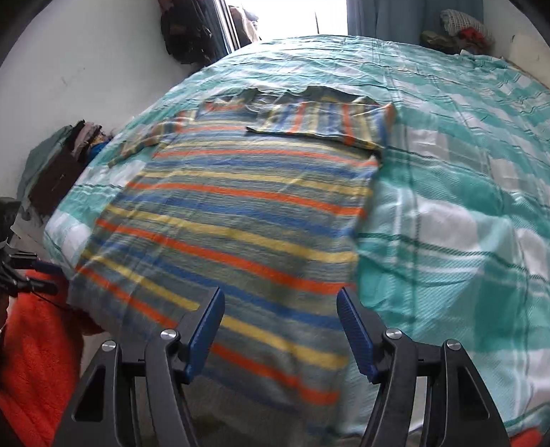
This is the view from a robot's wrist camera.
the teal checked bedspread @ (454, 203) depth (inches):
8
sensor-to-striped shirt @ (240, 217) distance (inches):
9
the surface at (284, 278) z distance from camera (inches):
7
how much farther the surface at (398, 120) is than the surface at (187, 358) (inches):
10
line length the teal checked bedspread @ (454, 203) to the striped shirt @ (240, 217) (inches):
10
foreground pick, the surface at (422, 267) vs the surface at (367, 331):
surface at (367, 331)
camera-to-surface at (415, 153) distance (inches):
10
